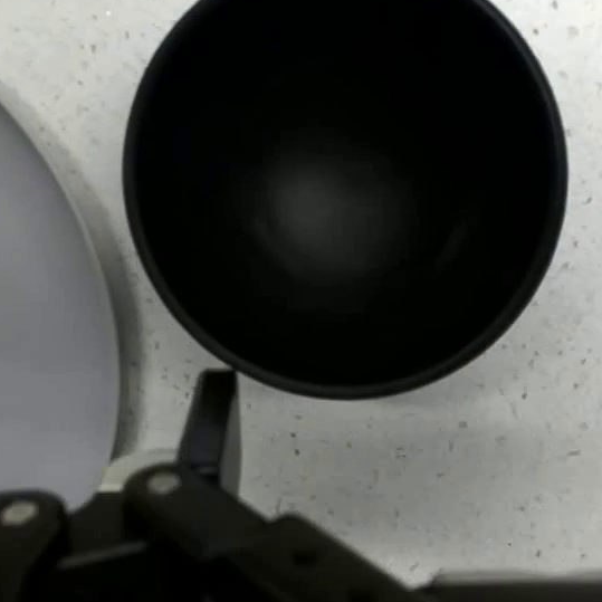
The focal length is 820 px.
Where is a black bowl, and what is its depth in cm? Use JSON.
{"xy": [345, 149], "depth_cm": 27.7}
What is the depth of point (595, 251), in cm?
27.0
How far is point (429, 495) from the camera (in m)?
0.300
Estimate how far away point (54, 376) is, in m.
0.318
